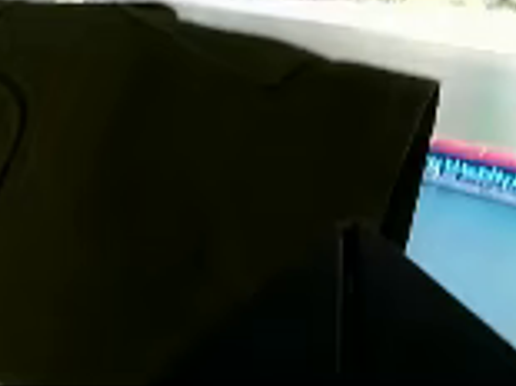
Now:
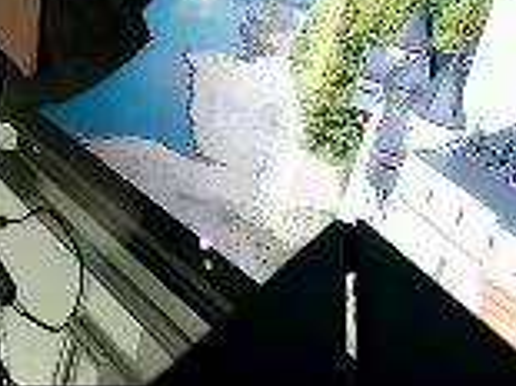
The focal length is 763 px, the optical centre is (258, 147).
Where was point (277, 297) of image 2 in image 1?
on the gripper
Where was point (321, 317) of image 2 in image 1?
on the gripper
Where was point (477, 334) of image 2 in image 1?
on the gripper
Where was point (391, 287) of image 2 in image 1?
on the gripper
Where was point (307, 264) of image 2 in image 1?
on the gripper
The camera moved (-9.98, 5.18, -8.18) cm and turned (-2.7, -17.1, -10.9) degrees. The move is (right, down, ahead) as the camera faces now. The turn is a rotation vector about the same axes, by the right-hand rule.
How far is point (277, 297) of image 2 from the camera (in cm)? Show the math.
Match in image 1: it moves with the camera, so can't triangulate
Estimated depth ~ 12.5 cm
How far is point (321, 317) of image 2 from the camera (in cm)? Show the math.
Match in image 1: it moves with the camera, so can't triangulate
Estimated depth ~ 11.9 cm
